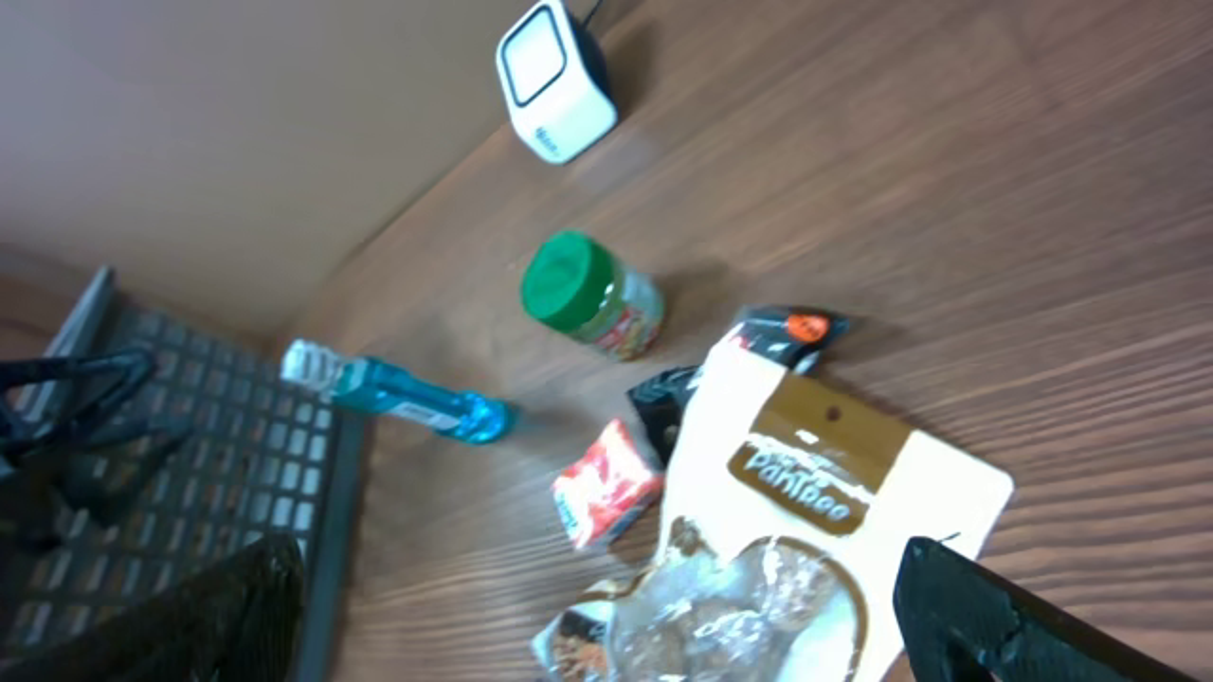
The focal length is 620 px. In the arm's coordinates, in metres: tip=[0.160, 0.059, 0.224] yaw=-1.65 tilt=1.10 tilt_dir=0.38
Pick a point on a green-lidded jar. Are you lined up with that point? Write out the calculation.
Green-lidded jar: pixel (588, 294)
Where the gripper would land if it went straight down: (981, 631)
Gap right in the picture ≈ -0.156 m
Gap up in the picture ≈ 0.195 m
Picture right, in the arm's axes = (cos(yaw), sin(yaw)) = (cos(-1.65), sin(-1.65)) = (-0.079, -0.997)
Picture up, in the arm's axes = (-sin(yaw), cos(yaw)) = (0.997, -0.079)
Move = gap right × picture right + gap up × picture up = -0.156 × (-0.079, -0.997) + 0.195 × (0.997, -0.079) = (0.207, 0.140) m
New position = tip + move = (0.160, 0.059) + (0.207, 0.140) = (0.367, 0.199) m
Distance to move = √(0.207² + 0.140²) = 0.250 m
Lined up (within 0.02 m)? 0.250 ≥ 0.02, so no
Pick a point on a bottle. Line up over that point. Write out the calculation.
Bottle: pixel (368, 385)
Where the gripper would land if it went straight down: (981, 631)
Gap right in the picture ≈ -0.320 m
Gap up in the picture ≈ 0.162 m
Picture right, in the arm's axes = (cos(yaw), sin(yaw)) = (cos(-1.65), sin(-1.65)) = (-0.079, -0.997)
Picture up, in the arm's axes = (-sin(yaw), cos(yaw)) = (0.997, -0.079)
Move = gap right × picture right + gap up × picture up = -0.320 × (-0.079, -0.997) + 0.162 × (0.997, -0.079) = (0.187, 0.306) m
New position = tip + move = (0.160, 0.059) + (0.187, 0.306) = (0.347, 0.365) m
Distance to move = √(0.187² + 0.306²) = 0.359 m
Lined up before moving (within 0.02 m)? 0.359 ≥ 0.02, so no
